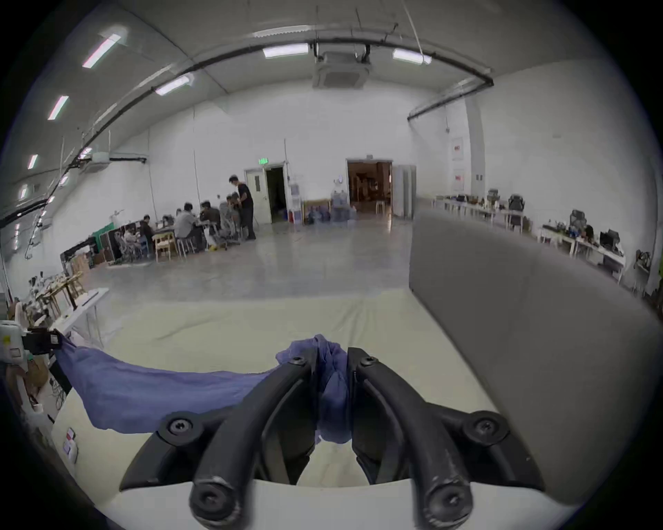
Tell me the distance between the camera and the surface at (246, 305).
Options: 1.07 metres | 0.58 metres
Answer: 1.07 metres
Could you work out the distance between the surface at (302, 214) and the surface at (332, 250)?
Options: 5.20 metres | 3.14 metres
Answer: 3.14 metres
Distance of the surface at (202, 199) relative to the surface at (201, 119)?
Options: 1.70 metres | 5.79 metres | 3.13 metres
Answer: 3.13 metres
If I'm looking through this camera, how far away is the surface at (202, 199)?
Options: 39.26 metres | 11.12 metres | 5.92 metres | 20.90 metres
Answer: 5.92 metres
